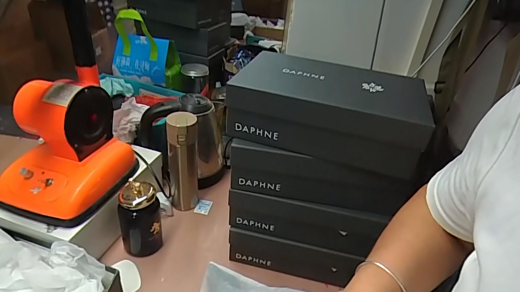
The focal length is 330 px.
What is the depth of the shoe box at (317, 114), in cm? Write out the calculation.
Endpoints: (227, 82), (432, 134)
Physical size ≈ 36.0 cm
Apparent size = √((432 - 227)² + (134 - 82)²) = 211 px
Depth = focal length · physical size / apparent size = 330 · 36.0 / 211 = 56.3 cm
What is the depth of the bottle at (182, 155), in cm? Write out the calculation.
Endpoints: (181, 111), (184, 211)
Physical size ≈ 23.1 cm
Apparent size = √((184 - 181)² + (211 - 111)²) = 100 px
Depth = focal length · physical size / apparent size = 330 · 23.1 / 100 = 76.2 cm
